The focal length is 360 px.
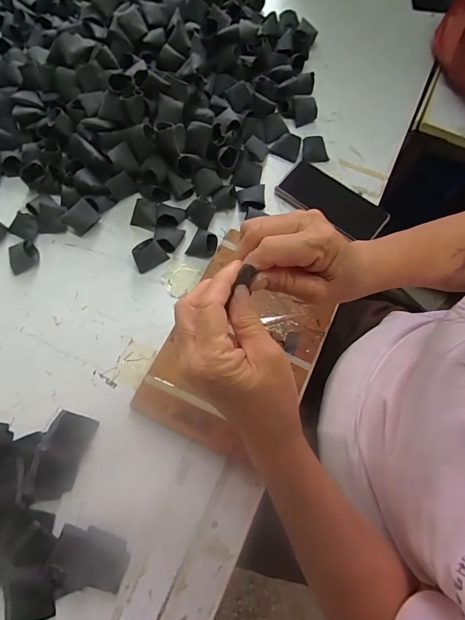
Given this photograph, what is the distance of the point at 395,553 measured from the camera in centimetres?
27.3

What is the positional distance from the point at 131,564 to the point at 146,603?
0.039m

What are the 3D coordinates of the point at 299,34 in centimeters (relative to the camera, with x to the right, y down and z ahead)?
(11.5, -47.5, 62.3)

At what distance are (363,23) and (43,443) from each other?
2.874 ft

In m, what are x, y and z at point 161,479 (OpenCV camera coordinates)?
(-0.082, 0.196, 0.418)

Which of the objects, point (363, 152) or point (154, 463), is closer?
point (154, 463)

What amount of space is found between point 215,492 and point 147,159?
0.447 m

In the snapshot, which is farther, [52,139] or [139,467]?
[52,139]

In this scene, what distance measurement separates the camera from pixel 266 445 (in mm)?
229

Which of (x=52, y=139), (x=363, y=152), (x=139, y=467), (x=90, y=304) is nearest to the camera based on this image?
(x=139, y=467)

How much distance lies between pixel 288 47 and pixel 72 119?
0.380 meters

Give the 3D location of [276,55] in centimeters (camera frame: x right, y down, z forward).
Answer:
(7.5, -42.9, 60.8)

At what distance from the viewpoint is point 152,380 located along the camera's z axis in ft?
1.441

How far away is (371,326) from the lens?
0.494m

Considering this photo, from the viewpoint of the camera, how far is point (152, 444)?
42.9cm

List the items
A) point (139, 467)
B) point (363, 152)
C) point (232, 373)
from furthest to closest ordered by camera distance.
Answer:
point (363, 152), point (139, 467), point (232, 373)

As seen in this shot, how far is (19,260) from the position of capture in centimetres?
50.1

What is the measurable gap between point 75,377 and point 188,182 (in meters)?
0.310

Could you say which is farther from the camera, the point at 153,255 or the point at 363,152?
the point at 363,152

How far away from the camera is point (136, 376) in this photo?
0.453 m

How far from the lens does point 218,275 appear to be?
0.767 ft

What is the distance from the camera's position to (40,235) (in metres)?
0.514

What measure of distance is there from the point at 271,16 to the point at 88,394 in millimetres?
685
